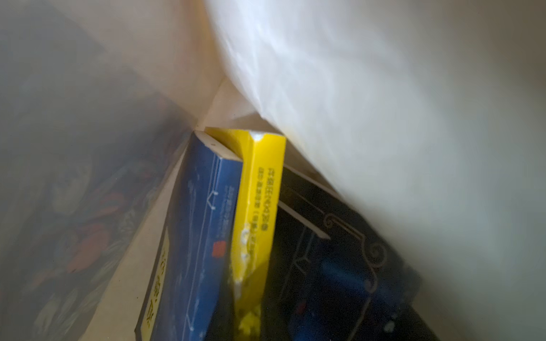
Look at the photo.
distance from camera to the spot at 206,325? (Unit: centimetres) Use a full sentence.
The spot at 206,325 has a depth from the camera of 9.1 cm.
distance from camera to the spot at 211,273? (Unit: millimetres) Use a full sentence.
Measured from the camera, the spot at 211,273 is 91 mm away.
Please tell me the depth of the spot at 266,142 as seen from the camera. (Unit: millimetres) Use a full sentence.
Measured from the camera, the spot at 266,142 is 83 mm away.
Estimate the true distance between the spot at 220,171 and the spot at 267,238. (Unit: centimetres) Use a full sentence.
The segment joining the spot at 220,171 and the spot at 267,238 has a length of 2.8 cm.
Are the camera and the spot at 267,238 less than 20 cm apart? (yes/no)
yes
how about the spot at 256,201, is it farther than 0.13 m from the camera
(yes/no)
no
